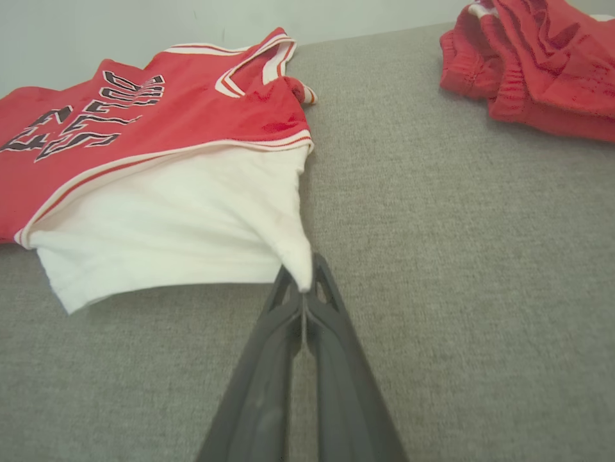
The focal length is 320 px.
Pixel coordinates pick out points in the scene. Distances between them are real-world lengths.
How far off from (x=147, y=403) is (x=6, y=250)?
6.06 inches

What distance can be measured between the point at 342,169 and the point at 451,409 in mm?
129

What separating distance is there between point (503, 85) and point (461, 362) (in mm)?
145

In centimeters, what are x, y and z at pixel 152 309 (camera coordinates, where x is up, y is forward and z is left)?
(-3.6, 14.1, 7.0)

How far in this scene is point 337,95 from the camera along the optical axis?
0.798 feet

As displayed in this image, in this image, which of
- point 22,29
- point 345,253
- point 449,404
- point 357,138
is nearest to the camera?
point 449,404

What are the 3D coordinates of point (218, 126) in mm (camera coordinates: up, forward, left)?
(69, 217, 60)

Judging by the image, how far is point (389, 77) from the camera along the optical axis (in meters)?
0.252

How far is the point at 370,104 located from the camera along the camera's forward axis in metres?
0.225

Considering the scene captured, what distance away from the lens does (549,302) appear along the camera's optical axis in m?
0.114

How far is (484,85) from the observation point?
19.3 cm

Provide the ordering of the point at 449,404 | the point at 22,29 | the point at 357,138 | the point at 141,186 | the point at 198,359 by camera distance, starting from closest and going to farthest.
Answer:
1. the point at 449,404
2. the point at 198,359
3. the point at 141,186
4. the point at 357,138
5. the point at 22,29

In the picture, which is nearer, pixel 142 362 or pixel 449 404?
pixel 449 404

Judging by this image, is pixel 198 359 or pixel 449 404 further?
pixel 198 359

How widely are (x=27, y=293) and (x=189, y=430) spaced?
123 mm

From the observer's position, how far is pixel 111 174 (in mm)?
177

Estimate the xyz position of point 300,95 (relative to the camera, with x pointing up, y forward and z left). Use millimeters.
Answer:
(98, 235, 5)

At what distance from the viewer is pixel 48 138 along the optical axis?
25.1 cm

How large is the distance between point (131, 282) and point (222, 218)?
49 millimetres

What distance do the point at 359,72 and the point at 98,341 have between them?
0.853 ft

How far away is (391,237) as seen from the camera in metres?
0.146

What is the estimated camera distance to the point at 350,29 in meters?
0.522

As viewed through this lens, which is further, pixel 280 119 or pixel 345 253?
pixel 280 119
